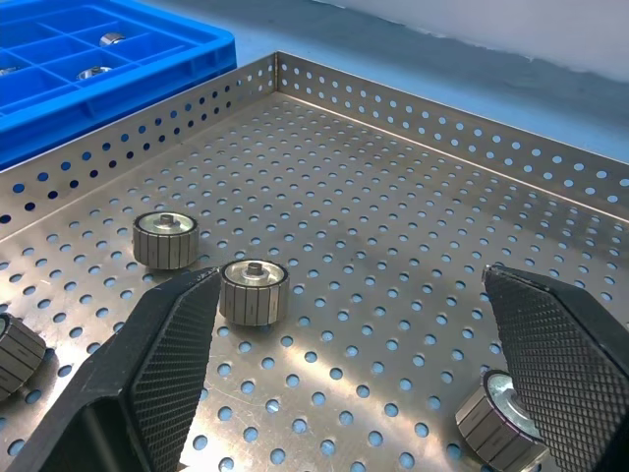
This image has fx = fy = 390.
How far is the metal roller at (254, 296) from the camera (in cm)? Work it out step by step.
Physical size ≈ 3.6 cm
Endpoints: (254, 260), (254, 324)
Apparent size = 324 − 260 = 64 px
Distance from the camera = focal length × physical size ÷ apparent size = 390 × 3.6 ÷ 64 = 21.9 cm
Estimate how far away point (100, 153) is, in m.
0.303
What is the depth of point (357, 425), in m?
0.187
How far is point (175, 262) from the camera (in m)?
0.238
